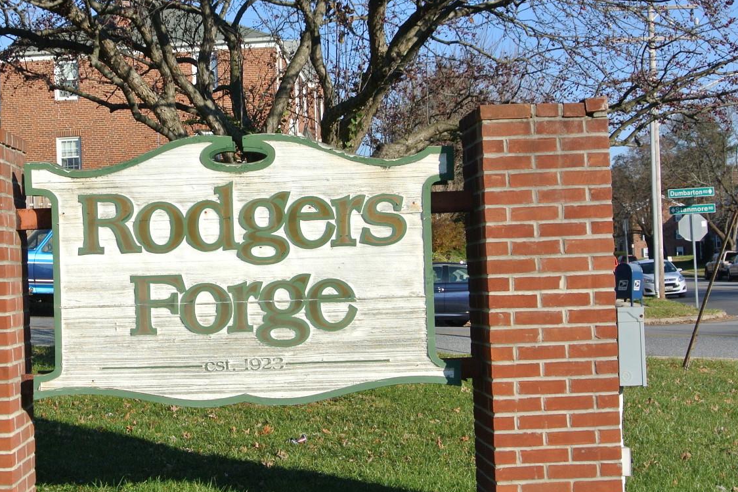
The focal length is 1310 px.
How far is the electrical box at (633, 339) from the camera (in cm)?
548.0
